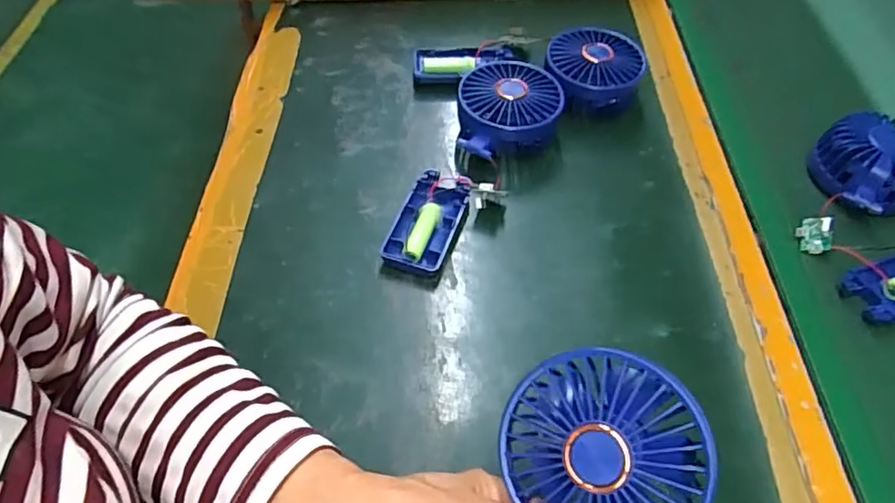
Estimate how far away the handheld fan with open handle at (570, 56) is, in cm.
53.6
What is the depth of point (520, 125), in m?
0.44
